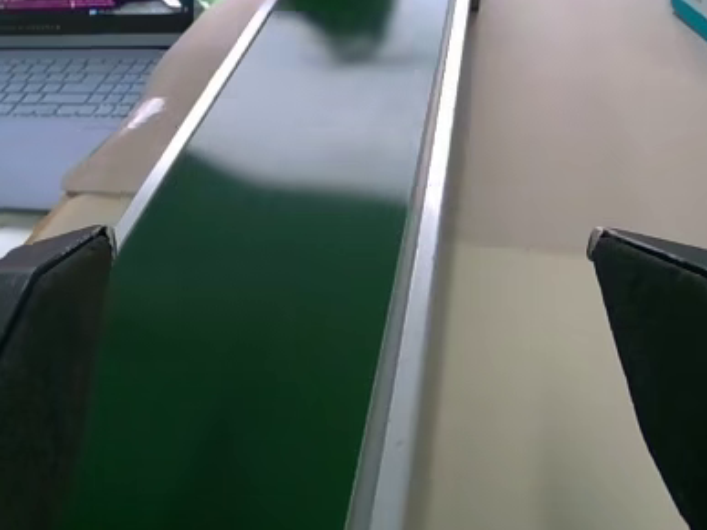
quick q: the surface at (514, 11) under 110 centimetres from the cam?
yes
Is it more than 49 centimetres from the camera to the surface at (477, 218)?
no
Would you say the surface at (302, 68) lies more than 53 centimetres from where the camera is?
no
Relative to the surface at (406, 324), how far back does the surface at (475, 207) sit? Use a full sentence.
Compared with the surface at (406, 324), the surface at (475, 207) is farther from the lens by 14.0 centimetres.
How far is the surface at (563, 21) from me, looking through this camera? Use a full sentence.
From the viewpoint of this photo, the surface at (563, 21) is 44.7 centimetres away.
The surface at (475, 207) is how far from the surface at (406, 324)? Use a full sentence.
Measured in 3D, the distance from the surface at (406, 324) to the surface at (475, 207) is 15.1 centimetres.
Estimate how far from the lens the surface at (572, 101) is. Use a full sentence.
The z-distance from the camera to the surface at (572, 101) is 37.4 centimetres.
